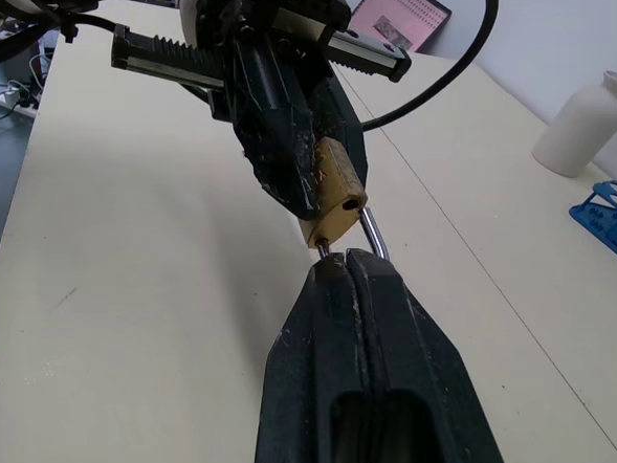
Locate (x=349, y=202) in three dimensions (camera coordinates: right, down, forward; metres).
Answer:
(0.012, -0.008, 0.117)

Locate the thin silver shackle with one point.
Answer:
[372,233]

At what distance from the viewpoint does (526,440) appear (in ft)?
0.884

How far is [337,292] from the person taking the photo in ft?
0.239

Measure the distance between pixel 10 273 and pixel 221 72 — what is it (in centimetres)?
19.2

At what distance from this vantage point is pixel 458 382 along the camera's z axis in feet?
0.203

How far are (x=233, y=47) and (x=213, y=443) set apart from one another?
192mm

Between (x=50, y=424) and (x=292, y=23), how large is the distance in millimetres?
214

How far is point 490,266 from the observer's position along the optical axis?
39.1cm

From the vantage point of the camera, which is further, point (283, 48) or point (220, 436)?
point (220, 436)

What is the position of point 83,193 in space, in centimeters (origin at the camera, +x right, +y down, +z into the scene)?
(-16.8, -2.9, 30.2)

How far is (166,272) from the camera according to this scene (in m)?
0.276

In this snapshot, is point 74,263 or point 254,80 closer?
point 254,80

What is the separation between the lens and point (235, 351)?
0.253 m

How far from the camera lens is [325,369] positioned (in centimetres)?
6.1

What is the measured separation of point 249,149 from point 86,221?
205mm

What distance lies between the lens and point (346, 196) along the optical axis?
11.0cm

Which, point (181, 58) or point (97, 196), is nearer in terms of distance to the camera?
point (181, 58)
